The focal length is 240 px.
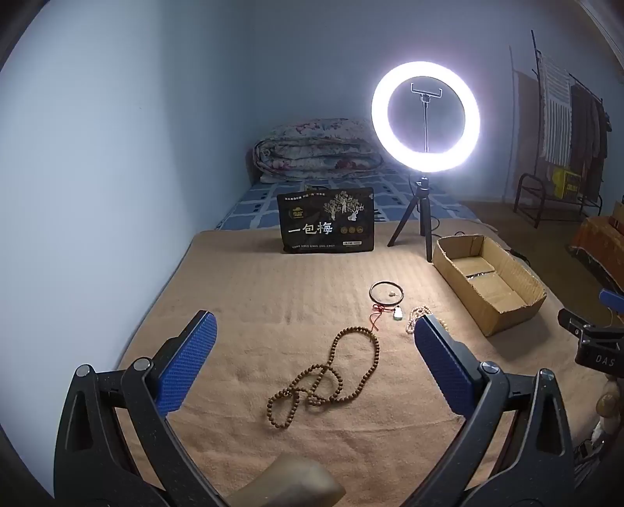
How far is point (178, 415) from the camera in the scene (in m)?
0.244

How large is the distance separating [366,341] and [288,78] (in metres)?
1.629

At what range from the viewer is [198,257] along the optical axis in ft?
2.022

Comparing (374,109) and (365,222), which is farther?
(365,222)

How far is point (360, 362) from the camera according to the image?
12.98 inches

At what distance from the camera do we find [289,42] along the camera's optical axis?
3.915 feet

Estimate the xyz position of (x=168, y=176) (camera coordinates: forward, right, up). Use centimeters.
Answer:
(54.8, -39.0, 18.8)

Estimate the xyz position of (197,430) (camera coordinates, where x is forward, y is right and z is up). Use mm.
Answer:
(230, -160, -255)

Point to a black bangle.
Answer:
(387,293)

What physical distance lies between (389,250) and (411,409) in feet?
1.369

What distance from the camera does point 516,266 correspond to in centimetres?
39.5

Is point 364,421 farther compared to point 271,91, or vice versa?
point 271,91

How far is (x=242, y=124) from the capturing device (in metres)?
1.122

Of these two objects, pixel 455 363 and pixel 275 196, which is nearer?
pixel 455 363

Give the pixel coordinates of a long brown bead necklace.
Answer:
(328, 378)

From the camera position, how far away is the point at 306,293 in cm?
48.0

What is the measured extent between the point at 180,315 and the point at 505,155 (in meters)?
2.524

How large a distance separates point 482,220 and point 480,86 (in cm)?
114.8

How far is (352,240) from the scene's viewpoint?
599 mm

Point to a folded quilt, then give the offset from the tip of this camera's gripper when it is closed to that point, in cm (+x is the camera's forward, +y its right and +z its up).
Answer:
[316,150], offset (107.1, 2.0, 53.7)
